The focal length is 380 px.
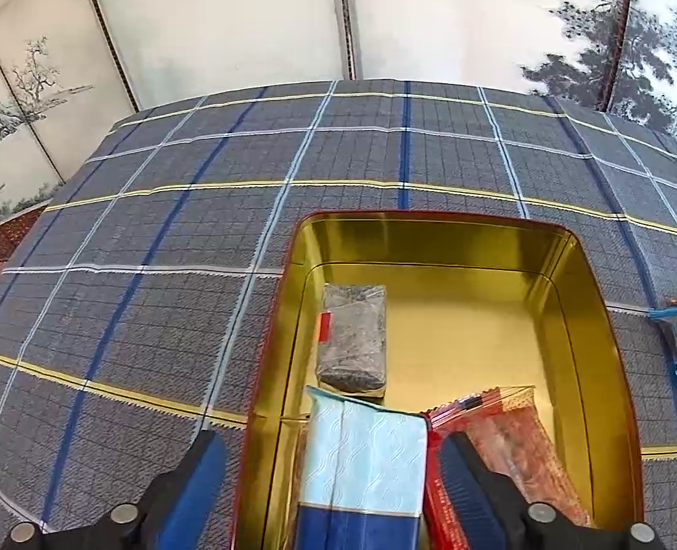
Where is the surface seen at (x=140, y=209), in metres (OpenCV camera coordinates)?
(-0.201, -0.075, 0.351)

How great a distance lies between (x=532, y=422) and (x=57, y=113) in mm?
1212

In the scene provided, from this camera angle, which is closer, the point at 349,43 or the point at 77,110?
the point at 349,43

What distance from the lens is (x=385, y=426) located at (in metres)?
0.156

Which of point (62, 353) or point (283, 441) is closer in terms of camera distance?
point (283, 441)

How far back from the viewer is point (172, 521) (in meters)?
0.064

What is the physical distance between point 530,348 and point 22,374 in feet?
1.282

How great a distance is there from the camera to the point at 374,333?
195mm

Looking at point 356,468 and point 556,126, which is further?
point 556,126

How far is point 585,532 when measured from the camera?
5.8 cm

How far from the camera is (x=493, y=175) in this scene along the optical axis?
331 mm

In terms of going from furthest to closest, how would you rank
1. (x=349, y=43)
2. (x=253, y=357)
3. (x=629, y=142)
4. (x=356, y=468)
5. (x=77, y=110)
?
(x=77, y=110)
(x=349, y=43)
(x=629, y=142)
(x=253, y=357)
(x=356, y=468)

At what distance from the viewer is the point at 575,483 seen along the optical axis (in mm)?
153

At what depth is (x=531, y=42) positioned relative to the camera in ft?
1.718

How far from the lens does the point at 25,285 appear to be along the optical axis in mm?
308

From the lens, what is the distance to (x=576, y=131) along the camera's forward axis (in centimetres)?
39.8

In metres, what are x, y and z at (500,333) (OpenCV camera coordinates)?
(0.101, 0.034, 0.220)

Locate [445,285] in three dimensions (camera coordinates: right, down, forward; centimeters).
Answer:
(7.1, 0.6, 24.7)

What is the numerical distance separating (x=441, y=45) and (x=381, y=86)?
0.712ft

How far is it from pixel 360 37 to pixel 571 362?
64.7cm

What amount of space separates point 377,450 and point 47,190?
142.9 centimetres

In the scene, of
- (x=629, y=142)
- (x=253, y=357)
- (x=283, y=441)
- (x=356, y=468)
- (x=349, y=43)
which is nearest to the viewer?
(x=356, y=468)

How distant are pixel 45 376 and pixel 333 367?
0.780ft
